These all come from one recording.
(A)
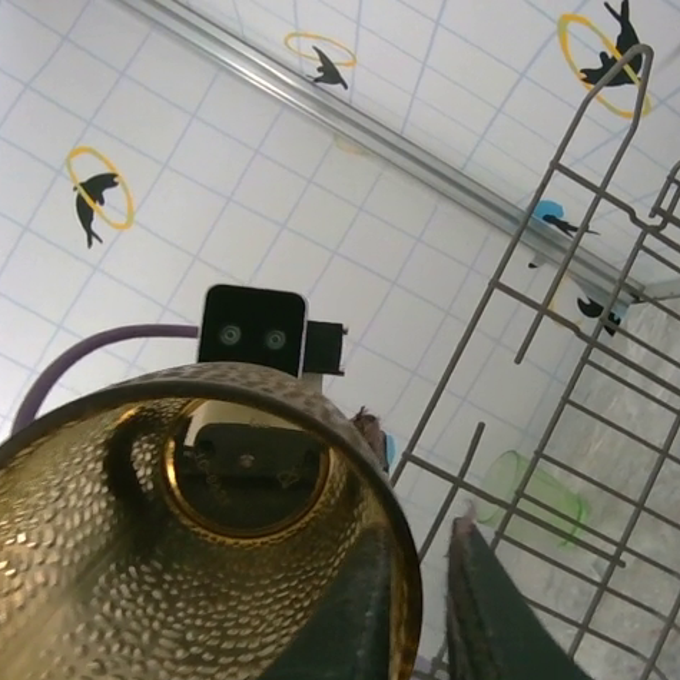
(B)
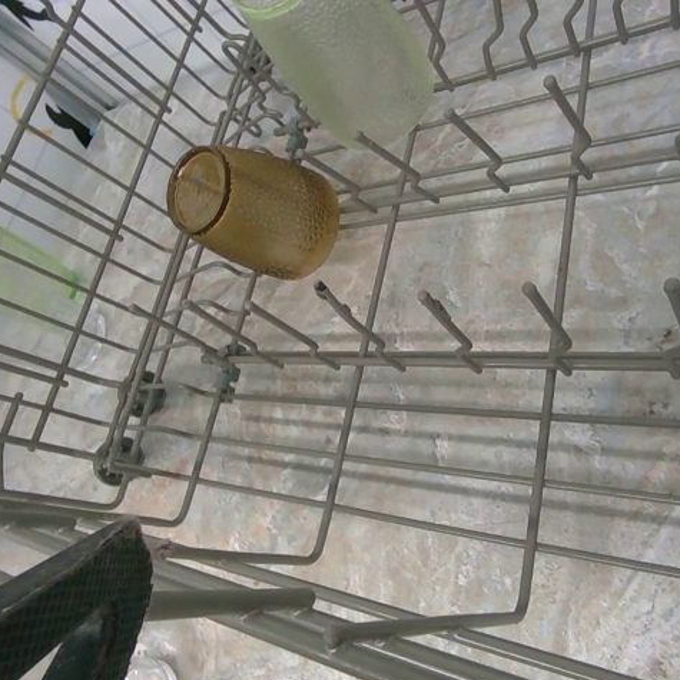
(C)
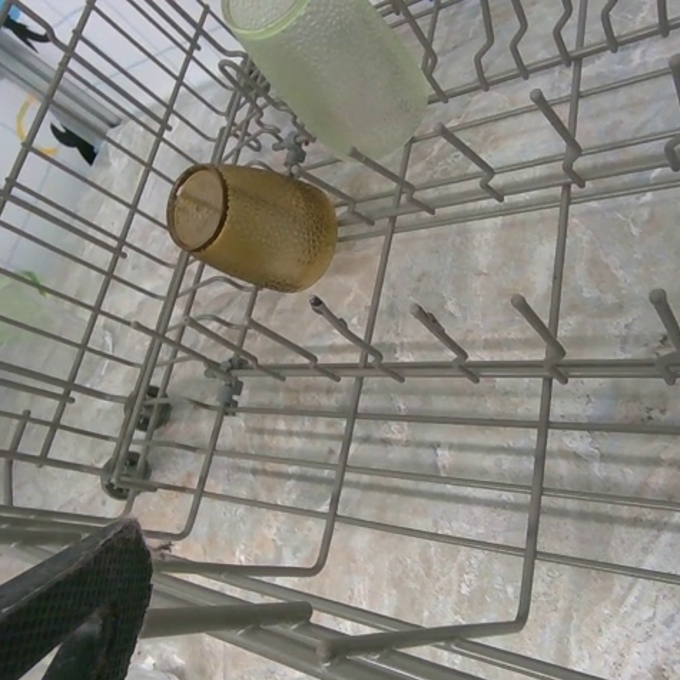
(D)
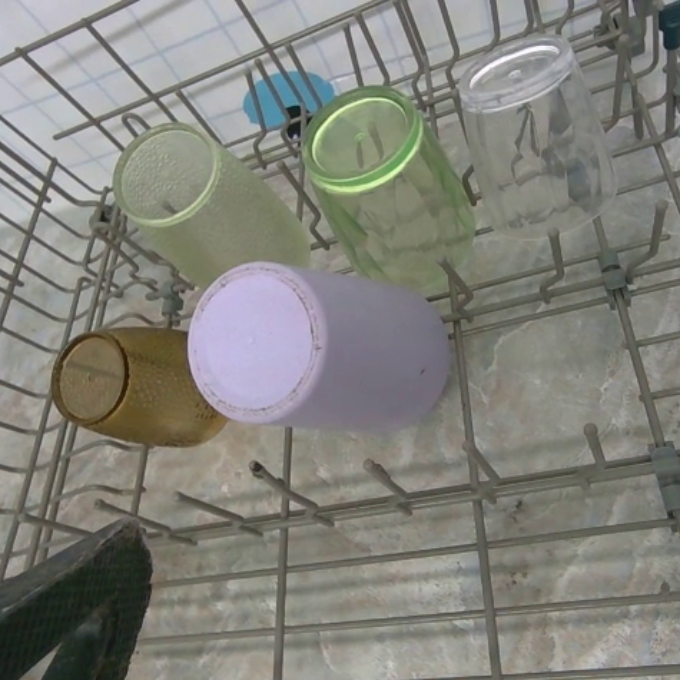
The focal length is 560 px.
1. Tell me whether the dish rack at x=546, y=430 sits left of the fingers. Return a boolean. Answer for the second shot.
False
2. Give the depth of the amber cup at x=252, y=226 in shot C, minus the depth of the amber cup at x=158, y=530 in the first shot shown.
17.5cm.
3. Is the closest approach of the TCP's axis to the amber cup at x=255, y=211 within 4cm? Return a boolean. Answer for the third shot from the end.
False
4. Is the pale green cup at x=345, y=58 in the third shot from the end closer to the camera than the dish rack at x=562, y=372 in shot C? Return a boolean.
False
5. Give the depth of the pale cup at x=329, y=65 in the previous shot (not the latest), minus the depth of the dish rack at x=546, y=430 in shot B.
4.6cm.
